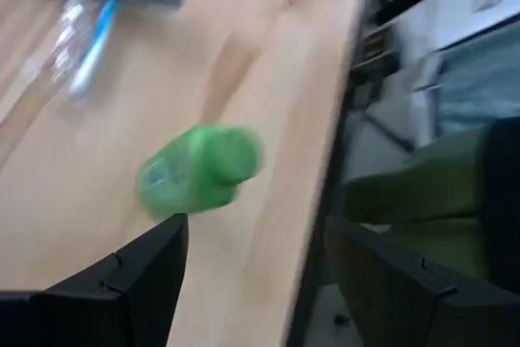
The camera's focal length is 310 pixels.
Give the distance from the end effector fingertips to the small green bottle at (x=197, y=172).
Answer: Around 0.038 metres, I'd say.
